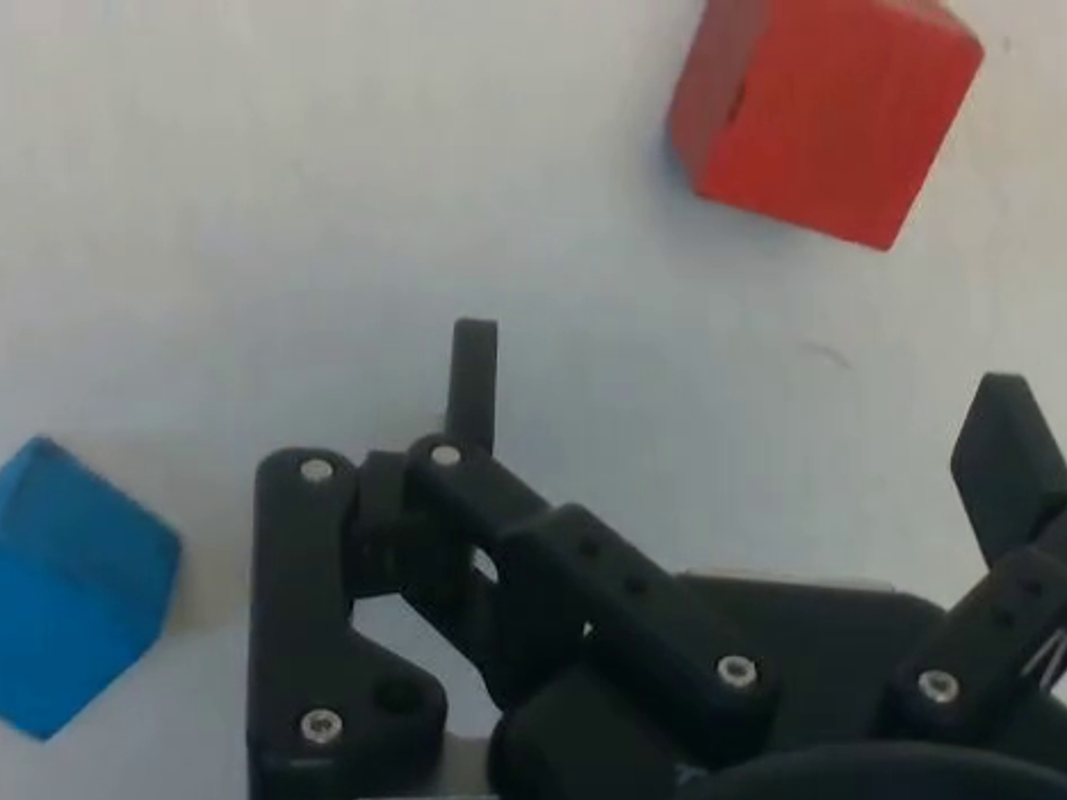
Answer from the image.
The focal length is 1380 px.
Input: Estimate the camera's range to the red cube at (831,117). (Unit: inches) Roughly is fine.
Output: 12
